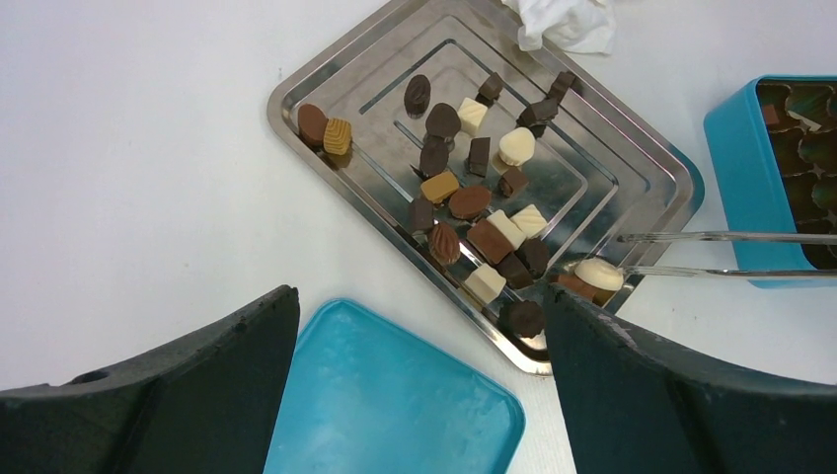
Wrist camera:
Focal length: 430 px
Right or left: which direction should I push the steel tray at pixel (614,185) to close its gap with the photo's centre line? left
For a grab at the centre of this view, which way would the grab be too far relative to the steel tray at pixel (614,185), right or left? left
